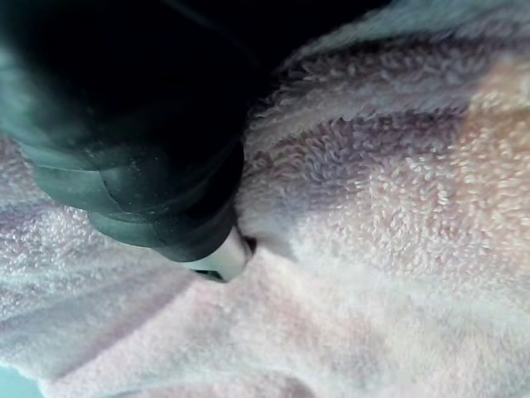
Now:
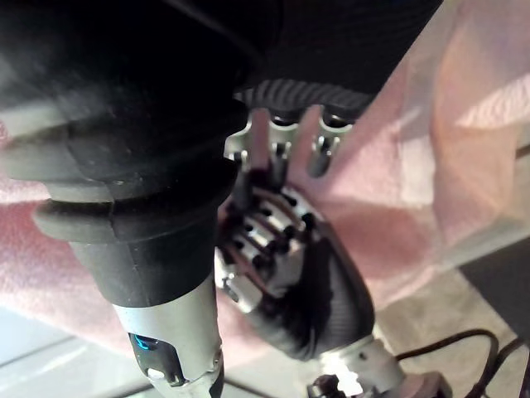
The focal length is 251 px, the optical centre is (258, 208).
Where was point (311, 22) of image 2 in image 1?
moved
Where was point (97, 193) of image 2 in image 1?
moved
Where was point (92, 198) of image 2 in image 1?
moved
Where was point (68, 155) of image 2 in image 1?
moved
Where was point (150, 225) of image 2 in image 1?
on the gripper
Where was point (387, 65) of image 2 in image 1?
on the gripper
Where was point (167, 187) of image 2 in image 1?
on the gripper
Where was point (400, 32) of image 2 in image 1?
on the gripper
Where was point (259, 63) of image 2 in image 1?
on the gripper
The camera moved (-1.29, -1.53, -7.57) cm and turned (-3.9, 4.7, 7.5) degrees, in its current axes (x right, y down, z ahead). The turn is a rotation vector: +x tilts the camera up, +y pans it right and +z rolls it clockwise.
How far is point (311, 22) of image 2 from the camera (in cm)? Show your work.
Same point in image 1: it moved, so can't triangulate
Depth by eye ≈ 5.6 cm
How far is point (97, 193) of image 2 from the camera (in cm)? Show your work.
Same point in image 1: it moved, so can't triangulate
Depth by eye ≈ 5.2 cm
